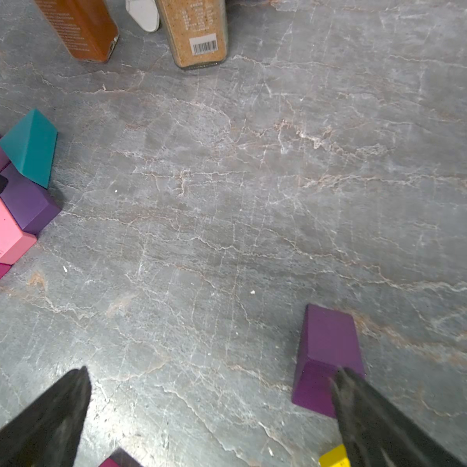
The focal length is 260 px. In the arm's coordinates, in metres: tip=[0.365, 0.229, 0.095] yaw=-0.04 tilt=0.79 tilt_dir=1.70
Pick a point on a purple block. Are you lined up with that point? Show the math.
Purple block: at (329, 344)
Going straight down, the gripper lands at: (233, 355)
Offset right in the image ≈ 0.057 m
Offset up in the image ≈ 0.009 m
Image right, in the arm's axes = (cos(yaw), sin(yaw)) = (cos(-0.04), sin(-0.04)) = (0.999, -0.040)
Image up, in the arm's axes = (-sin(yaw), cos(yaw)) = (0.040, 0.999)
Move = offset right · image right + offset up · image up = 0.057 · (0.999, -0.040) + 0.009 · (0.040, 0.999) = (0.057, 0.007) m
Goal = tip + move = (0.365, 0.229) + (0.057, 0.007) = (0.422, 0.236) m
Distance to move = √(0.057² + 0.007²) = 0.057 m
Lined up (within 0.02 m)? 0.057 ≥ 0.02, so no
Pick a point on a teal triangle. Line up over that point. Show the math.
Teal triangle: at (28, 143)
Going straight down, the gripper lands at: (233, 355)
Offset right in the image ≈ -0.165 m
Offset up in the image ≈ 0.150 m
Image right, in the arm's axes = (cos(yaw), sin(yaw)) = (cos(-0.04), sin(-0.04)) = (0.999, -0.040)
Image up, in the arm's axes = (-sin(yaw), cos(yaw)) = (0.040, 0.999)
Move = offset right · image right + offset up · image up = -0.165 · (0.999, -0.040) + 0.150 · (0.040, 0.999) = (-0.159, 0.156) m
Goal = tip + move = (0.365, 0.229) + (-0.159, 0.156) = (0.206, 0.385) m
Distance to move = √((-0.159)² + 0.156²) = 0.223 m
Lined up before the move (within 0.02 m)? 0.223 ≥ 0.02, so no
